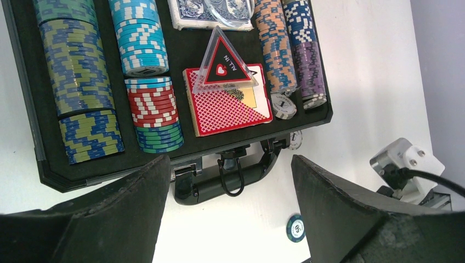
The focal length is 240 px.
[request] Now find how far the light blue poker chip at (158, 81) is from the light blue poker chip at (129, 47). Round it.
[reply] They're about 4 centimetres apart.
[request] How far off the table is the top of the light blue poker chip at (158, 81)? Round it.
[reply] It reaches 7 centimetres.
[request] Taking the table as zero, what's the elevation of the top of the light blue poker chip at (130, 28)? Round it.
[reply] Its top is 7 centimetres up.
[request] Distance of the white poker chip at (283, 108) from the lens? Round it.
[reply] 29 centimetres, roughly.
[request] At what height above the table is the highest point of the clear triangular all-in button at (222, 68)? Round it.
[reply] Its top is 7 centimetres up.
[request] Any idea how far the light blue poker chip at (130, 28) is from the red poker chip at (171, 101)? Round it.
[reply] My estimate is 7 centimetres.
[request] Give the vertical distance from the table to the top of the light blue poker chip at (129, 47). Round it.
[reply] Its top is 7 centimetres up.
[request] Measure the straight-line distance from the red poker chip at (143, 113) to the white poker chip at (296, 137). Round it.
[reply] Around 24 centimetres.
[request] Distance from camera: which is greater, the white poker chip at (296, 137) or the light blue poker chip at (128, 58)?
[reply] the white poker chip
